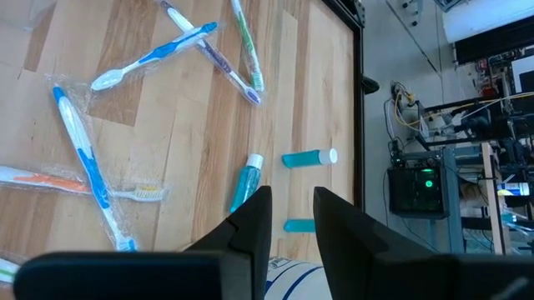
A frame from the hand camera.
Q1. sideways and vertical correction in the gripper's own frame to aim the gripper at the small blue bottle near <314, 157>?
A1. Right by 62 millimeters and down by 102 millimeters.

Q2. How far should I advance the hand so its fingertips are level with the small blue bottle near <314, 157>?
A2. 295 millimeters.

